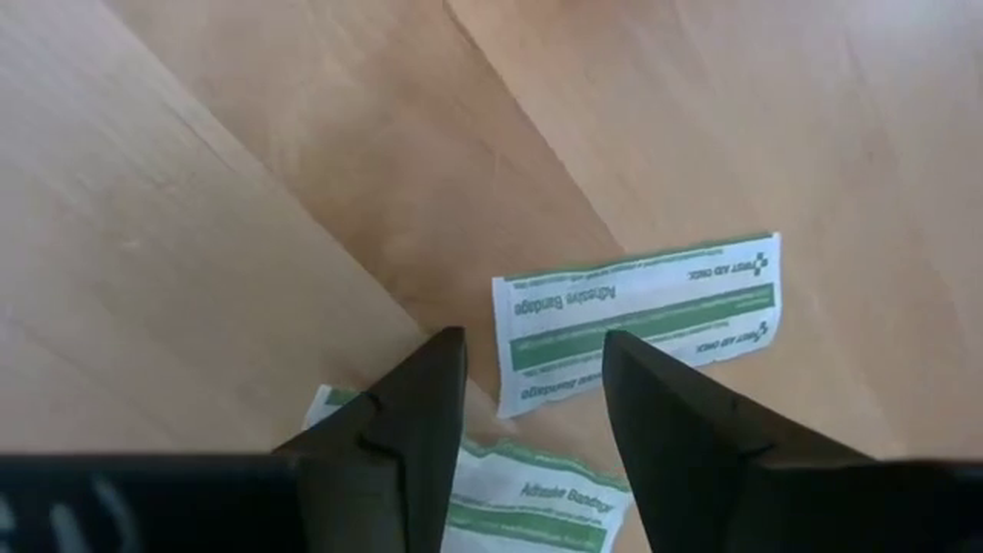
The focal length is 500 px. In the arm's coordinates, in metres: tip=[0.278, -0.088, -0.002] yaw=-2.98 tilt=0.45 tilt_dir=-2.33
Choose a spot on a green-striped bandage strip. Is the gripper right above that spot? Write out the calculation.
Green-striped bandage strip: pixel (638, 315)
Spot straight below the gripper: (536, 359)
Gap right in the image ≈ 0.027 m
Gap up in the image ≈ 0.009 m
Image right, in the arm's axes = (cos(yaw), sin(yaw)) = (cos(-2.98), sin(-2.98)) = (-0.987, -0.161)
Image up, in the arm's axes = (-sin(yaw), cos(yaw)) = (0.161, -0.987)
Move = gap right × image right + gap up × image up = 0.027 × (-0.987, -0.161) + 0.009 × (0.161, -0.987) = (-0.025, -0.013) m
Goal = tip + move = (0.278, -0.088) + (-0.025, -0.013) = (0.253, -0.101) m
Distance to move = √((-0.025)² + (-0.013)²) = 0.028 m
Lined up (within 0.02 m)? 0.028 ≥ 0.02, so no
